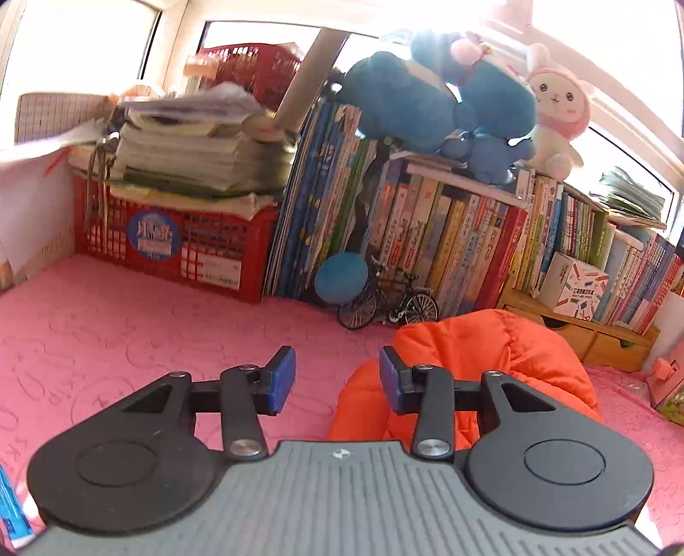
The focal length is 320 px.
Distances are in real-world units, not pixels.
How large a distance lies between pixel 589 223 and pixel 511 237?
0.22 metres

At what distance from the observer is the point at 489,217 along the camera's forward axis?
44.4cm

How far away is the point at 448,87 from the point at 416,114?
8.7cm

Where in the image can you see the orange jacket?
(492, 364)

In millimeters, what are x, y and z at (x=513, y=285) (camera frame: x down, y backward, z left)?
(15, -511, -308)

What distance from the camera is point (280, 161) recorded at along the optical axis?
0.42 metres

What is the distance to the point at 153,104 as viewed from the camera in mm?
319

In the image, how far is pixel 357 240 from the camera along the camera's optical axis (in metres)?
0.43

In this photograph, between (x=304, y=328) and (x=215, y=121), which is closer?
(x=215, y=121)

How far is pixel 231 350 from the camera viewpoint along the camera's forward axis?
33.2cm

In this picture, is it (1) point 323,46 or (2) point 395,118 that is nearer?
(1) point 323,46

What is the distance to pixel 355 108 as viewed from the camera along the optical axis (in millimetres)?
361

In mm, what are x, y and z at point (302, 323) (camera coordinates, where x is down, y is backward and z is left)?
(62, -417, 51)

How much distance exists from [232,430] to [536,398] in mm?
81

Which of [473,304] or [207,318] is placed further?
[473,304]

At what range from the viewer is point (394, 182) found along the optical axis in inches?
16.89

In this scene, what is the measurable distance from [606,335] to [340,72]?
0.66 m

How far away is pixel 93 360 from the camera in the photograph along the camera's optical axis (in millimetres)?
241
